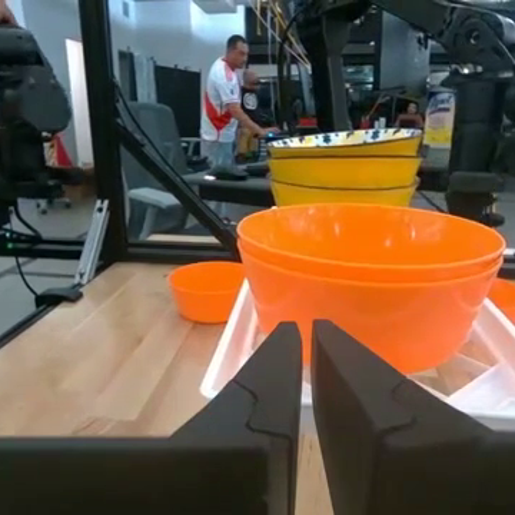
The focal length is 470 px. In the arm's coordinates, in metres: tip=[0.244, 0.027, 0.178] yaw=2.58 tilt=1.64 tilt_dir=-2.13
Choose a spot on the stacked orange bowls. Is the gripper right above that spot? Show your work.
Stacked orange bowls: at (371, 275)
Where the gripper would land: below the image
Offset right in the image ≈ 0.028 m
Offset up in the image ≈ 0.054 m
Image right, in the arm's axes = (cos(yaw), sin(yaw)) = (cos(2.58), sin(2.58)) = (-0.846, 0.533)
Image up, in the arm's axes = (-sin(yaw), cos(yaw)) = (-0.533, -0.846)
Move = offset right × image right + offset up × image up = 0.028 × (-0.846, 0.533) + 0.054 × (-0.533, -0.846) = (-0.052, -0.031) m
Target = tip + move = (0.244, 0.027) + (-0.052, -0.031) = (0.192, -0.004) m
Distance to move = √((-0.052)² + (-0.031)²) = 0.061 m
Lined up (within 0.02 m)? 0.061 ≥ 0.02, so no
